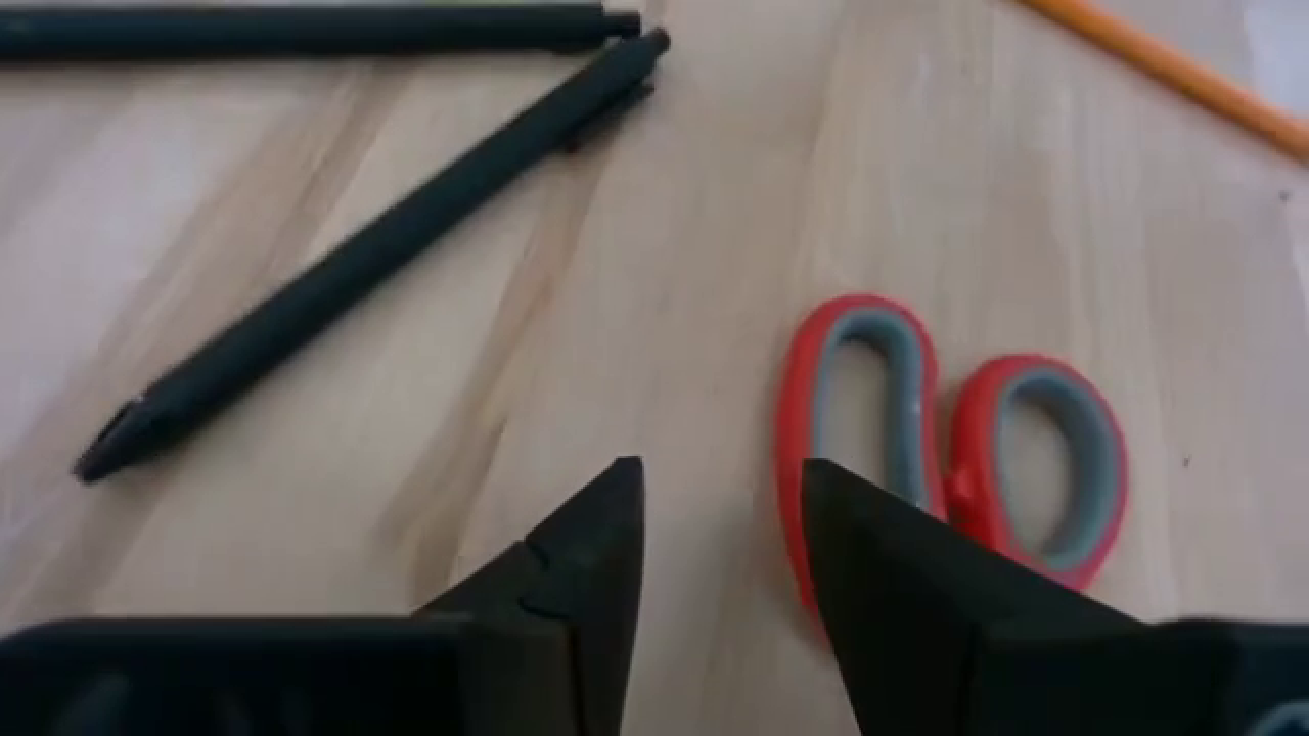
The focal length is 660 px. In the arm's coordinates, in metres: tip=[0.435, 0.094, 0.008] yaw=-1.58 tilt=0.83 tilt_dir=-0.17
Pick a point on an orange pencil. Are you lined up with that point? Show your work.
Orange pencil: pixel (1107, 31)
Going straight down, the gripper lands at: (702, 505)
Gap right in the image ≈ 0.132 m
Gap up in the image ≈ 0.152 m
Image right, in the arm's axes = (cos(yaw), sin(yaw)) = (cos(-1.58), sin(-1.58)) = (-0.009, -1.000)
Image up, in the arm's axes = (-sin(yaw), cos(yaw)) = (1.000, -0.009)
Move = gap right · image right + gap up · image up = 0.132 · (-0.009, -1.000) + 0.152 · (1.000, -0.009) = (0.151, -0.133) m
New position = tip + move = (0.435, 0.094) + (0.151, -0.133) = (0.586, -0.039) m
Distance to move = √(0.151² + (-0.133)²) = 0.201 m
Lined up (within 0.02 m)? 0.201 ≥ 0.02, so no
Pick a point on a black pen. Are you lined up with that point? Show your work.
Black pen: pixel (606, 88)
Going straight down, the gripper lands at: (702, 505)
Gap right in the image ≈ -0.022 m
Gap up in the image ≈ 0.090 m
Image right, in the arm's axes = (cos(yaw), sin(yaw)) = (cos(-1.58), sin(-1.58)) = (-0.009, -1.000)
Image up, in the arm's axes = (-sin(yaw), cos(yaw)) = (1.000, -0.009)
Move = gap right · image right + gap up · image up = -0.022 · (-0.009, -1.000) + 0.090 · (1.000, -0.009) = (0.090, 0.021) m
New position = tip + move = (0.435, 0.094) + (0.090, 0.021) = (0.525, 0.115) m
Distance to move = √(0.090² + 0.021²) = 0.092 m
Lined up (within 0.02 m)? 0.092 ≥ 0.02, so no
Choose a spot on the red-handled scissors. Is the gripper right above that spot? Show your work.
Red-handled scissors: pixel (970, 499)
Going straight down, the gripper lands at: (702, 505)
Gap right in the image ≈ 0.051 m
Gap up in the image ≈ 0.001 m
Image right, in the arm's axes = (cos(yaw), sin(yaw)) = (cos(-1.58), sin(-1.58)) = (-0.009, -1.000)
Image up, in the arm's axes = (-sin(yaw), cos(yaw)) = (1.000, -0.009)
Move = gap right · image right + gap up · image up = 0.051 · (-0.009, -1.000) + 0.001 · (1.000, -0.009) = (0.001, -0.051) m
New position = tip + move = (0.435, 0.094) + (0.001, -0.051) = (0.436, 0.043) m
Distance to move = √(0.001² + (-0.051)²) = 0.051 m
Lined up (within 0.02 m)? 0.051 ≥ 0.02, so no
